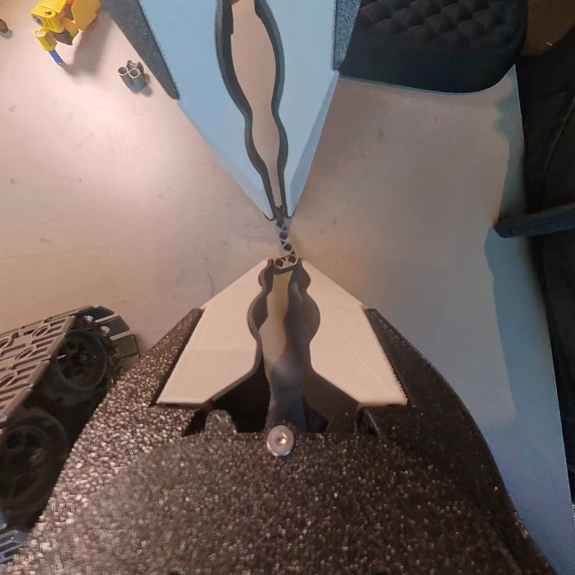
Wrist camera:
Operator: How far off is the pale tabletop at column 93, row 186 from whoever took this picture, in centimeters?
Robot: Estimated at 15.8 cm.
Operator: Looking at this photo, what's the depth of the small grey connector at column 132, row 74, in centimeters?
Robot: 16.5 cm.
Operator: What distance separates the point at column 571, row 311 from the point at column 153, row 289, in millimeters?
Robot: 234 mm
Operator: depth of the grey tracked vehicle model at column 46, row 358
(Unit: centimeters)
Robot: Maybe 8.9 cm.
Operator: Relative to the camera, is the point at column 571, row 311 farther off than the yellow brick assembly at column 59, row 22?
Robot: No
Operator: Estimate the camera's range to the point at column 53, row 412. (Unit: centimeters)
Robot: Roughly 10.4 cm.
